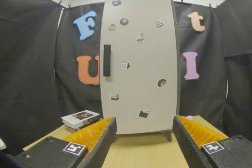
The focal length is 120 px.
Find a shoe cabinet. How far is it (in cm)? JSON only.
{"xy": [139, 64], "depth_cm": 50.9}
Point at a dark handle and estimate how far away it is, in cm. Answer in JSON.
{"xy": [107, 60], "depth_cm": 48.6}
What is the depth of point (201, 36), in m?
1.086
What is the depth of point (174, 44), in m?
0.531
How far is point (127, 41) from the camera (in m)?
0.500
